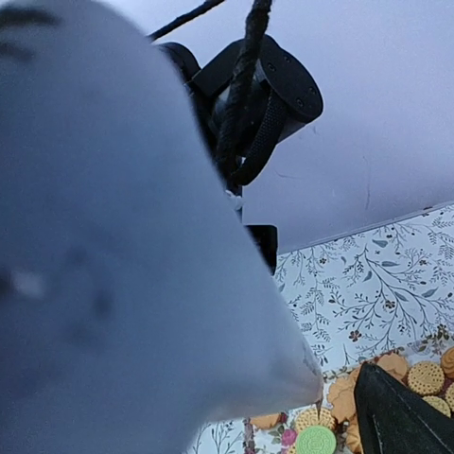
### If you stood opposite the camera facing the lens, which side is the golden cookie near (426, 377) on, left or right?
left

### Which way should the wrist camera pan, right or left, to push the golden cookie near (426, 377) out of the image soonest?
left

